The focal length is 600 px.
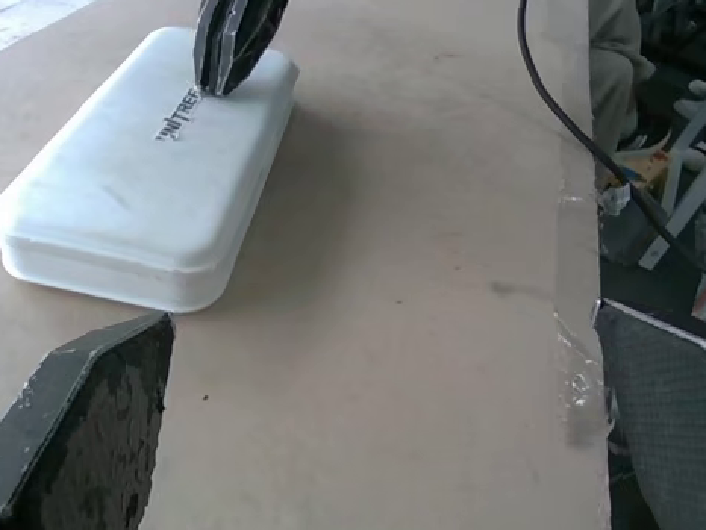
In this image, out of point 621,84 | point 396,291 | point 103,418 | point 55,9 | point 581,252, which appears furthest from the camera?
point 621,84

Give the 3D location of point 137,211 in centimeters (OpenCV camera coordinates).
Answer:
(-7.9, -2.0, 21.7)

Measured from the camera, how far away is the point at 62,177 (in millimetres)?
222

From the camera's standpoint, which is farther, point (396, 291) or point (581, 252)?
point (581, 252)

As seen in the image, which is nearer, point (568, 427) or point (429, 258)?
point (568, 427)

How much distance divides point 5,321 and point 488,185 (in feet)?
0.780

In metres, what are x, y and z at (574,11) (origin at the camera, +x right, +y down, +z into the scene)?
(0.208, -0.238, 0.579)

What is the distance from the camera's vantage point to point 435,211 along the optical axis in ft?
0.979

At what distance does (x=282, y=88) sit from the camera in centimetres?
30.8

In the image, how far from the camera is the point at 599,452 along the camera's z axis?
0.689 ft

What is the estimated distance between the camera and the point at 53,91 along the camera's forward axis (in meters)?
0.317

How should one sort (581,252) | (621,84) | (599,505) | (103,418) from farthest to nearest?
1. (621,84)
2. (581,252)
3. (599,505)
4. (103,418)

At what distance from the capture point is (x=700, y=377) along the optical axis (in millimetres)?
73

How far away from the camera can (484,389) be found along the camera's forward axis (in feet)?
0.722

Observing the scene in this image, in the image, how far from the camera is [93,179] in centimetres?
22.5

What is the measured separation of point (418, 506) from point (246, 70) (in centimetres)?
20.8

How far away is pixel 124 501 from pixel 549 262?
245 mm

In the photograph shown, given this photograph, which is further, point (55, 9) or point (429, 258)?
point (55, 9)

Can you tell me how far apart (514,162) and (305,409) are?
214mm

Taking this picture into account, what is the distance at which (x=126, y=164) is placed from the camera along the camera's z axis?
0.235 metres

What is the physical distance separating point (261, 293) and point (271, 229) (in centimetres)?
4.0

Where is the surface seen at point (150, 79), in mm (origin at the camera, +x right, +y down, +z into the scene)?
(-96, -88, 285)

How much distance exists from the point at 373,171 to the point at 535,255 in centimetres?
9.2
